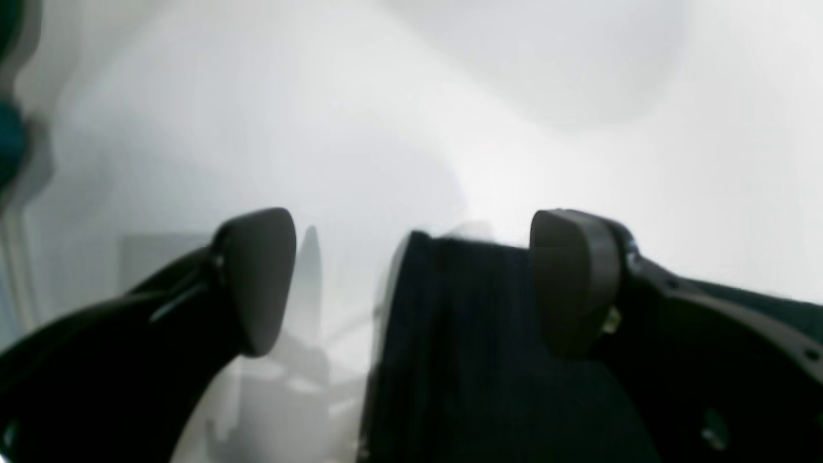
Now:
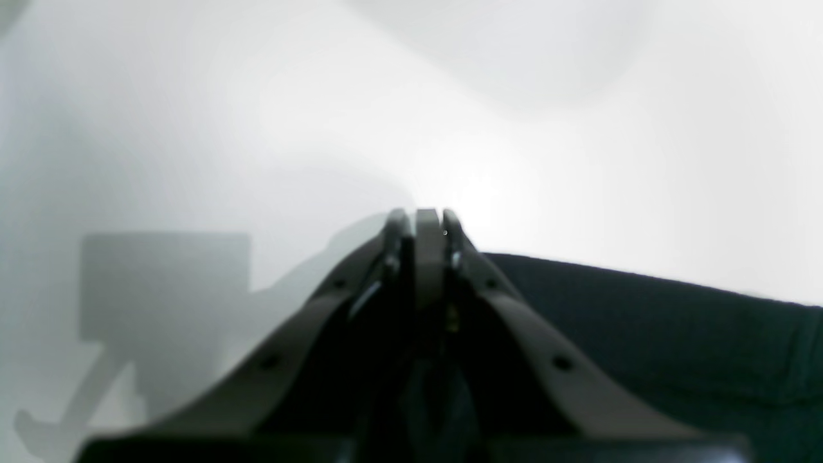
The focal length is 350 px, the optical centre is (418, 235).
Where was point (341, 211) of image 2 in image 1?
[416, 221]
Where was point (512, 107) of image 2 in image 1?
[557, 136]
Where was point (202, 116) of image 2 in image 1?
[309, 145]
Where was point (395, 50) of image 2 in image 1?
[461, 90]
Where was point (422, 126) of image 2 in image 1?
[482, 152]
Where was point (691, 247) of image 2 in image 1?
[711, 256]
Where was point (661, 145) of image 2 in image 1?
[686, 168]
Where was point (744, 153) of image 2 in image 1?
[760, 174]
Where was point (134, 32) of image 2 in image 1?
[257, 78]
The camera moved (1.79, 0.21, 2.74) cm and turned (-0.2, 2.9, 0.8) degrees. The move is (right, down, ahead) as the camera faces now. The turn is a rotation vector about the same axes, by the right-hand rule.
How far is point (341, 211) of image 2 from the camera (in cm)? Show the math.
In image 1: (416, 221)
Lens distortion: small
Without the rotation = (416, 221) rotated by (0.2, -2.9, -0.8) degrees = (398, 220)
Parallax in x = 398 - 341 = 57 px
Pixels from centre = 398 - 418 = -20 px
Depth = (focal length × move right - pixels from centre × move ahead) / parallax = (350 × 1.79 - (-20) × 2.74) / 57 = (626.5 - (-54.8)) / 57 = 681.3 / 57 = 12.0 cm
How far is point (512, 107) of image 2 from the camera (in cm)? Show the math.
In image 1: (557, 136)
Lens distortion: small
Without the rotation = (557, 136) rotated by (0.2, -2.9, -0.8) degrees = (536, 135)
Parallax in y = 135 - 107 = 28 px
Pixels from centre = 135 - 235 = -100 px
Depth = (focal length × move down - pixels from centre × move ahead) / parallax = (350 × 0.21 - (-100) × 2.74) / 28 = (73.5 - (-274)) / 28 = 347.5 / 28 = 12.4 cm
